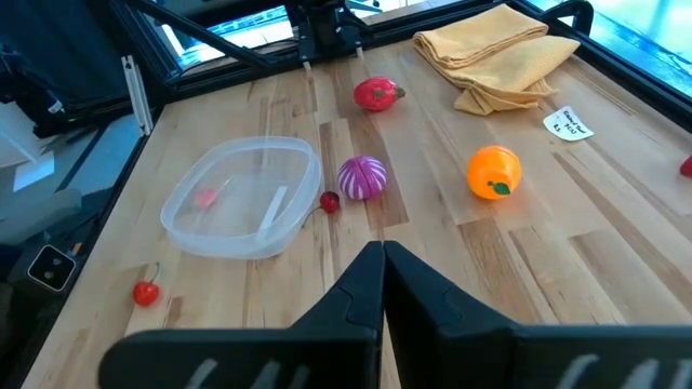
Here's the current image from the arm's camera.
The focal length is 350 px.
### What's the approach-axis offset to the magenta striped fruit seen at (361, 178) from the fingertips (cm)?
Estimated 28.5 centimetres.

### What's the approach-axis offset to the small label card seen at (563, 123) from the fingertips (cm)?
Estimated 34.4 centimetres.

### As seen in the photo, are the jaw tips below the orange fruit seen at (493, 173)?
Yes.

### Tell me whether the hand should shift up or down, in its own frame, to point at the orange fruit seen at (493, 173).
Move down.

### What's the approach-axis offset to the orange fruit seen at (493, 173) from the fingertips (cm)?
Estimated 24.3 centimetres.

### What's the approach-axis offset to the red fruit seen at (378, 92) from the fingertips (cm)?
Estimated 44.3 centimetres.

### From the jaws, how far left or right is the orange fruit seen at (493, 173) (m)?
Just about 0.131 metres right.

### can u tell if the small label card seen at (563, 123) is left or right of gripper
The answer is right.

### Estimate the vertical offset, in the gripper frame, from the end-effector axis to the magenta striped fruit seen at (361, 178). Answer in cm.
Go 6.7 centimetres down.

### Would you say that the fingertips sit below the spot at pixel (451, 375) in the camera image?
No.

